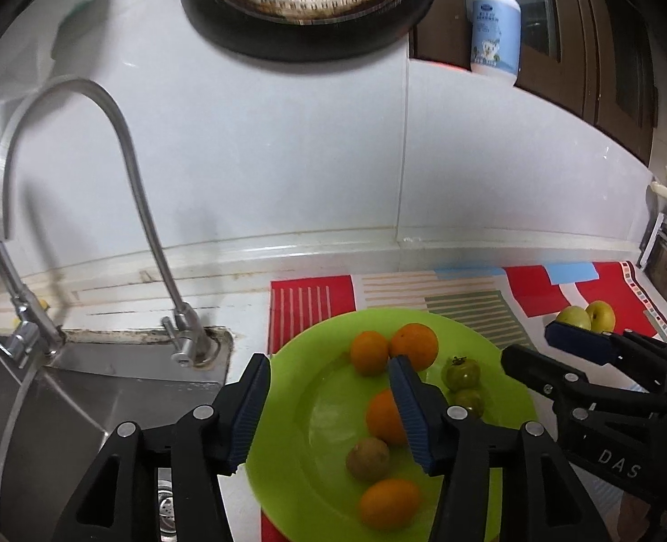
(1) What's the depth to the surface at (259, 119)?
Solution: I'd say 0.221 meters.
(2) What's the depth to the surface at (473, 372)?
Solution: I'd say 0.182 meters.
(3) What's the depth to the surface at (148, 166)?
Solution: I'd say 0.226 meters.
(4) What's the depth to the surface at (467, 314)?
Solution: I'd say 0.268 meters.
(5) What's the depth to the surface at (249, 322)?
Solution: I'd say 0.269 meters.
(6) What's the depth to the surface at (236, 324)?
Solution: I'd say 0.267 meters.
(7) Let me know the depth of the surface at (495, 162).
Solution: Depth: 0.262 meters.
